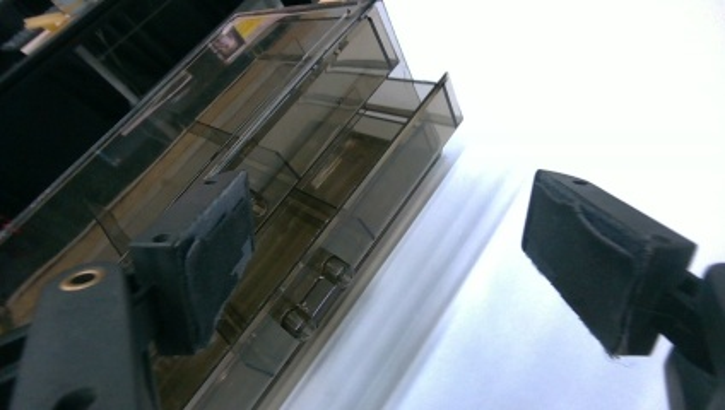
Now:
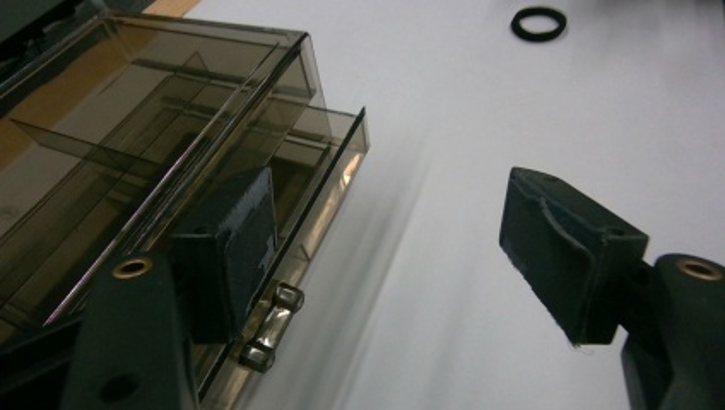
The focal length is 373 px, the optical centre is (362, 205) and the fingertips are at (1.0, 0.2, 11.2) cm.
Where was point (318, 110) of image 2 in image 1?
[403, 81]
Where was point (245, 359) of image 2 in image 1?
[285, 323]
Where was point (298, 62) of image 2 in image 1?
[370, 31]
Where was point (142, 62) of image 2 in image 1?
[265, 55]
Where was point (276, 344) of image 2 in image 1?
[316, 314]
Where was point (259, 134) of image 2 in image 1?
[344, 110]
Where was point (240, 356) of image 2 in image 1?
[283, 318]
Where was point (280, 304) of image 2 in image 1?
[327, 275]
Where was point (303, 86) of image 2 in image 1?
[381, 57]
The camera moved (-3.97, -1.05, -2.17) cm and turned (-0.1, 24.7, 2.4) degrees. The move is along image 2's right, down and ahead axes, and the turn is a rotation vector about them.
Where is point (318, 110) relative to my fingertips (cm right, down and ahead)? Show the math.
In image 1: (403, 81)
Lens distortion: small
With the camera's turn undone = (403, 81) rotated by (0.1, -24.7, -2.4) degrees = (232, 76)
Disparity in x = 232 - 318 = -86 px
Pixels from centre = 232 - 362 = -130 px
Depth = (focal length * move right - pixels from centre * move ahead) / disparity = (373 * (-3.97) - (-130) * (-2.17)) / (-86) = (-1480.81 - 282.1) / (-86) = -1762.91 / (-86) = 20.5 cm
Right of the camera = (x - centre x) * depth / focal length = (318 - 362) * 20.5 / 373 = -2.4 cm
Down from the camera = (y - centre y) * depth / focal length = (110 - 205) * 20.5 / 373 = -5.2 cm
Offset = (right, down, depth) - fingertips = (-2.4, -5.2, 20.5) - (1.0, 0.2, 11.2) = (-3.4, -5.4, 9.3) cm
Between the fingers? no
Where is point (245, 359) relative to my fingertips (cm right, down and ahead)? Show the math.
In image 1: (285, 323)
Lens distortion: small
With the camera's turn undone = (285, 323) rotated by (0.1, -24.7, -2.4) degrees = (94, 355)
Disparity in x = 94 - 245 = -151 px
Pixels from centre = 94 - 362 = -268 px
Depth = (focal length * move right - pixels from centre * move ahead) / disparity = (373 * (-3.97) - (-268) * (-2.17)) / (-151) = (-1480.81 - 581.56) / (-151) = -2062.37 / (-151) = 13.7 cm
Right of the camera = (x - centre x) * depth / focal length = (245 - 362) * 13.7 / 373 = -4.3 cm
Down from the camera = (y - centre y) * depth / focal length = (359 - 205) * 13.7 / 373 = 5.7 cm
Offset = (right, down, depth) - fingertips = (-4.3, 5.7, 13.7) - (1.0, 0.2, 11.2) = (-5.3, 5.5, 2.5) cm
Between the fingers? no
